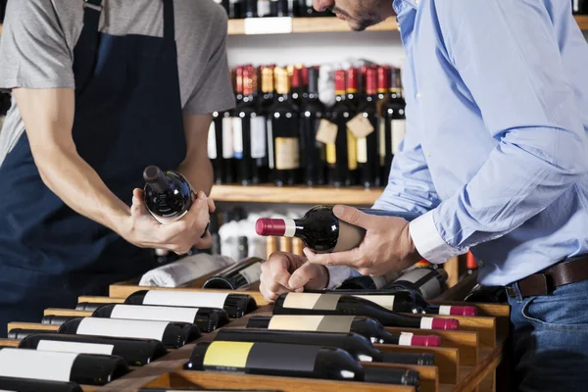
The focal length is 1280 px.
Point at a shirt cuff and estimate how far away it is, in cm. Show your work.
Pixel: (430, 240)
Edges: (415, 220), (446, 260)
Size in pixels = √((446 − 415)² + (260 − 220)²) = 51 px
Actual size ≈ 7.3 cm
Distance = focal length × actual size / size in pixels = 1280 × 7.3 / 51 = 183.2 cm
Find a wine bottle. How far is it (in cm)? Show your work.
Pixel: (291, 363)
Edges: (193, 353), (418, 376)
Size in pixels = √((418 − 193)² + (376 − 353)²) = 226 px
Actual size ≈ 28.3 cm
Distance = focal length × actual size / size in pixels = 1280 × 28.3 / 226 = 160.3 cm
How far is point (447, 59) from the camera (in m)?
1.85
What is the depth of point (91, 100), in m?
2.34
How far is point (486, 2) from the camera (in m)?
1.75
